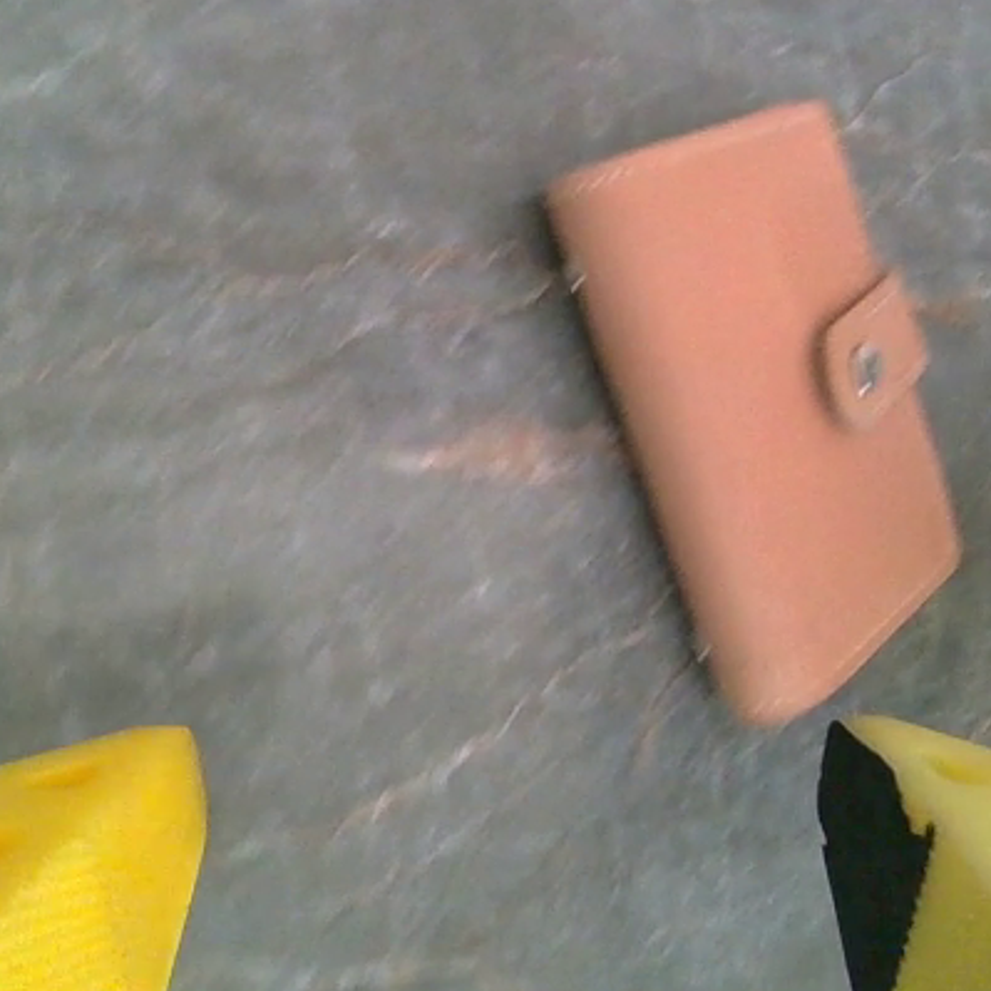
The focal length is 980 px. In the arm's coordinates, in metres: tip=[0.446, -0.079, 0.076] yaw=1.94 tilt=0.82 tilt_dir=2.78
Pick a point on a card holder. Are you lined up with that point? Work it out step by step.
Card holder: pixel (758, 411)
Spot straight below the gripper: (271, 691)
Offset right in the picture ≈ 0.081 m
Offset up in the picture ≈ 0.044 m
Picture right, in the arm's axes = (cos(yaw), sin(yaw)) = (cos(1.94), sin(1.94)) = (-0.361, 0.933)
Picture up, in the arm's axes = (-sin(yaw), cos(yaw)) = (-0.933, -0.361)
Move = offset right · picture right + offset up · picture up = 0.081 · (-0.361, 0.933) + 0.044 · (-0.933, -0.361) = (-0.070, 0.060) m
New position = tip + move = (0.446, -0.079) + (-0.070, 0.060) = (0.376, -0.019) m
Distance to move = √((-0.070)² + 0.060²) = 0.092 m
Lined up (within 0.02 m)? 0.092 ≥ 0.02, so no
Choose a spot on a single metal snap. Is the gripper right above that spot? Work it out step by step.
Single metal snap: pixel (863, 373)
Spot straight below the gripper: (271, 691)
Offset right in the picture ≈ 0.109 m
Offset up in the picture ≈ 0.051 m
Picture right, in the arm's axes = (cos(yaw), sin(yaw)) = (cos(1.94), sin(1.94)) = (-0.361, 0.933)
Picture up, in the arm's axes = (-sin(yaw), cos(yaw)) = (-0.933, -0.361)
Move = offset right · picture right + offset up · picture up = 0.109 · (-0.361, 0.933) + 0.051 · (-0.933, -0.361) = (-0.087, 0.083) m
New position = tip + move = (0.446, -0.079) + (-0.087, 0.083) = (0.359, 0.004) m
Distance to move = √((-0.087)² + 0.083²) = 0.120 m
Lined up (within 0.02 m)? 0.120 ≥ 0.02, so no
